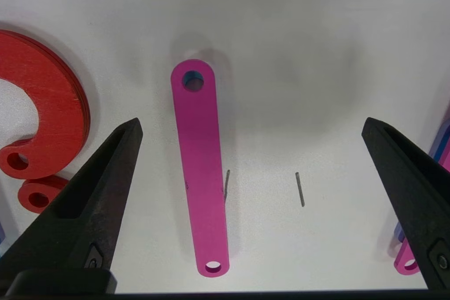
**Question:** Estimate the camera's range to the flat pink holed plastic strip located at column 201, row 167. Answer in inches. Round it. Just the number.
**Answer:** 6

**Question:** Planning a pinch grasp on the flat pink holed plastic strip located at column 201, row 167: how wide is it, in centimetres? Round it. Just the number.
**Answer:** 2

